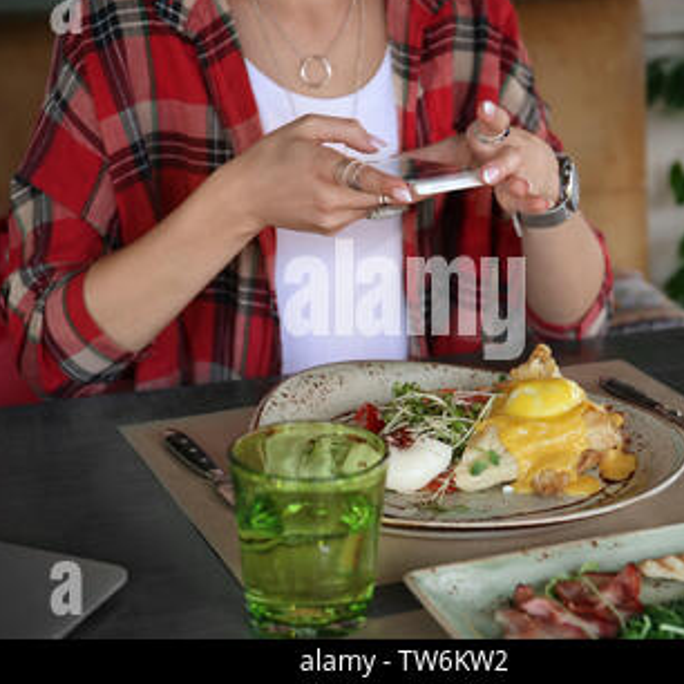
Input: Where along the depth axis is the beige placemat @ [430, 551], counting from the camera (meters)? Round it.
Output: It's roughly 1.02 meters from the lens.
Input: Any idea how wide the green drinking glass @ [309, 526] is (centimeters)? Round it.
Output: About 7 centimeters.
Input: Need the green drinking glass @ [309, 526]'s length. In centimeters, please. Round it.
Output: Around 11 centimeters long.
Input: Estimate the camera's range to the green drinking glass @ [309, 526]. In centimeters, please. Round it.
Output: 93 centimeters from the camera.
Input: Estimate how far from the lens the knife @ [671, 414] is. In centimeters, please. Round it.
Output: About 121 centimeters.
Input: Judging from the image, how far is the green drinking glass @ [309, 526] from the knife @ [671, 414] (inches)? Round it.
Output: roughly 14 inches
